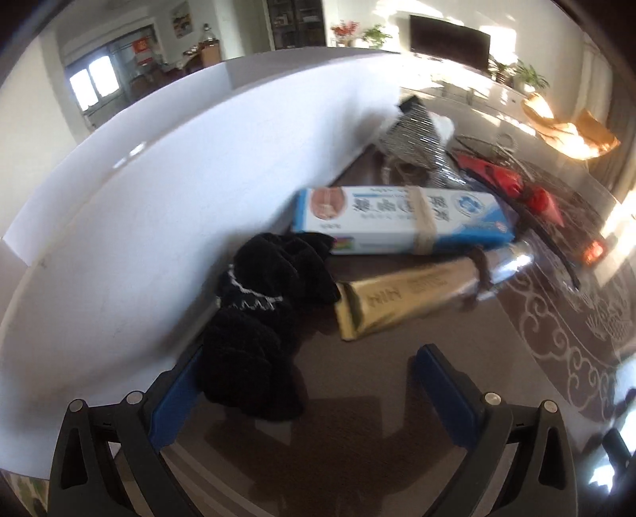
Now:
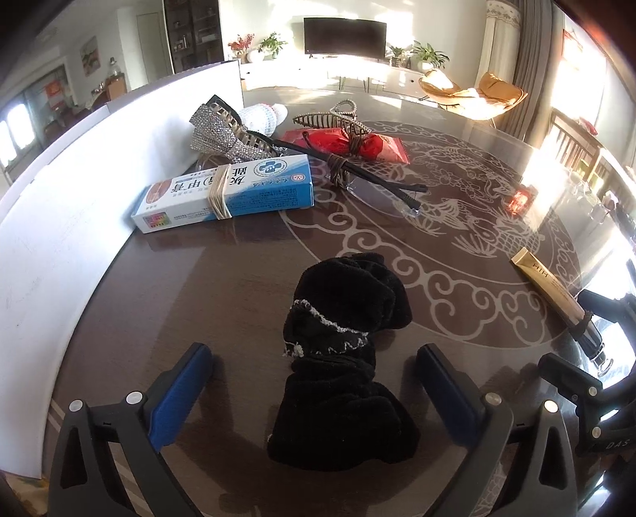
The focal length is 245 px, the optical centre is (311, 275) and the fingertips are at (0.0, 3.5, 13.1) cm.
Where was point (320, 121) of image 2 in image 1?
[482, 149]
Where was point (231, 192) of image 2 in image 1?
[444, 231]
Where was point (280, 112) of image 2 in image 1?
[449, 128]
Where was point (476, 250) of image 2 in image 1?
[596, 331]
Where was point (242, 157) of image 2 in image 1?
[435, 181]
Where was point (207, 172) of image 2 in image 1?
[396, 192]
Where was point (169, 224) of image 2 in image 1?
[349, 250]
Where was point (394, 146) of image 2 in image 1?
[553, 206]
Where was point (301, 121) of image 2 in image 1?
[464, 143]
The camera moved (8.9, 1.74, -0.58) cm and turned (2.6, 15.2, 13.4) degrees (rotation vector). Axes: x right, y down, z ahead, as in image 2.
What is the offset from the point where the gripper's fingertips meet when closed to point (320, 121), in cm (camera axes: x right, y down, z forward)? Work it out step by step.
Match in image 1: (482, 149)
Lens distortion: too large to triangulate
Depth by eye ≈ 25.1 cm
Right of the camera ≈ 1.1 cm
Down from the camera ≈ -18.4 cm
Offset = (right, down, depth) - fingertips = (1.1, -18.4, 25.1) - (0.0, 3.5, 13.1) = (1.1, -21.9, 12.0) cm
Between the fingers? no
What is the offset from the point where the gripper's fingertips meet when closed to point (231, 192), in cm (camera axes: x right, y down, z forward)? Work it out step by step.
Match in image 1: (444, 231)
Lens distortion: too large to triangulate
Depth by eye ≈ 14.8 cm
Right of the camera ≈ -5.2 cm
Down from the camera ≈ -5.4 cm
Offset = (right, down, depth) - fingertips = (-5.2, -5.4, 14.8) - (0.0, 3.5, 13.1) = (-5.2, -8.9, 1.7) cm
Between the fingers? no
